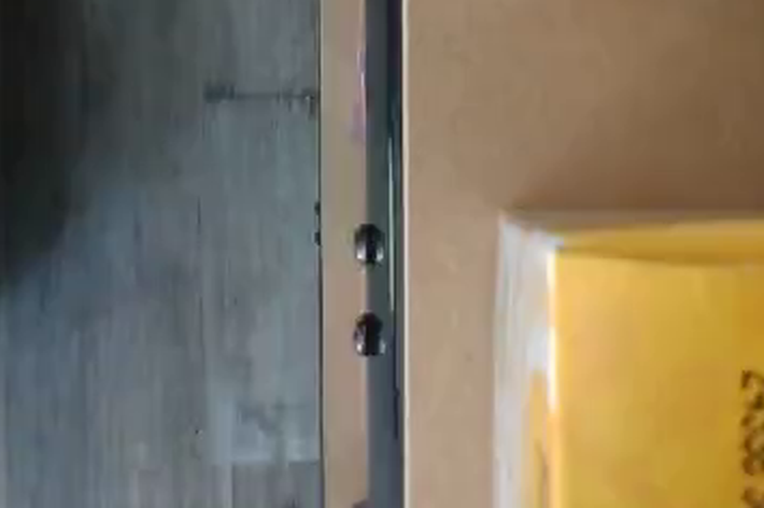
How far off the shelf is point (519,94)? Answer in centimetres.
0 cm
